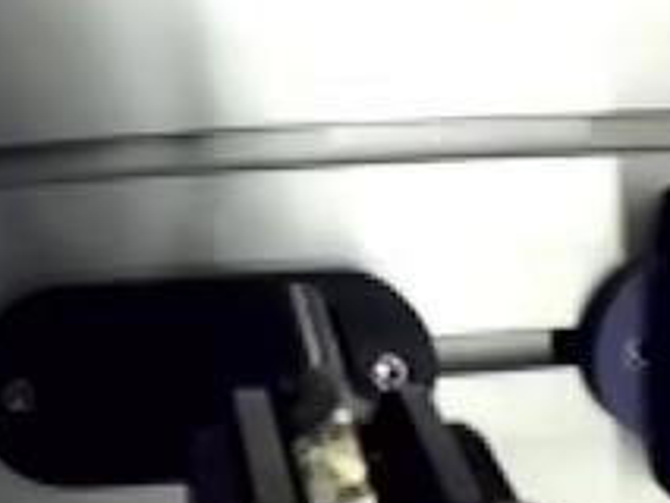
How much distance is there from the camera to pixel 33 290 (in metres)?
0.26

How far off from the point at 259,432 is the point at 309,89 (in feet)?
0.38

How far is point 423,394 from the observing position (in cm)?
17.9

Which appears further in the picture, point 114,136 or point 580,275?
point 580,275

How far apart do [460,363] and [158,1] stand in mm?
109

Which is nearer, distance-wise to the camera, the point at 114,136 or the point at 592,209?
the point at 114,136

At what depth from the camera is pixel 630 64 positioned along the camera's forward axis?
10.76 inches

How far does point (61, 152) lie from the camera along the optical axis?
0.26 m

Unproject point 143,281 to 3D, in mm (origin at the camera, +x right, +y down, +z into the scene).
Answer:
(-42, 7, 265)

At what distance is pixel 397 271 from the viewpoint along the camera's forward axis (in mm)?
273

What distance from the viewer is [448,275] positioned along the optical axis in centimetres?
27.6

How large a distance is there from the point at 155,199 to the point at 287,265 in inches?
1.29

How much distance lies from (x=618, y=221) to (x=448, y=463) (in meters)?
0.14

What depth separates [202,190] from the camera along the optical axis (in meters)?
0.26

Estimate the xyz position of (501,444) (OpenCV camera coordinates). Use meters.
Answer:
(0.041, 0.046, 0.286)

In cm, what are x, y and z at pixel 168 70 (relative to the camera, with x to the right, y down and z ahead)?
(-3.5, -3.9, 25.7)

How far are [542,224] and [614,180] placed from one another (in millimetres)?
21

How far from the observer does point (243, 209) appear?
26.6 cm

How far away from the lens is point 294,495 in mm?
147

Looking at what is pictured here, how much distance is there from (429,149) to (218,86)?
0.05 meters
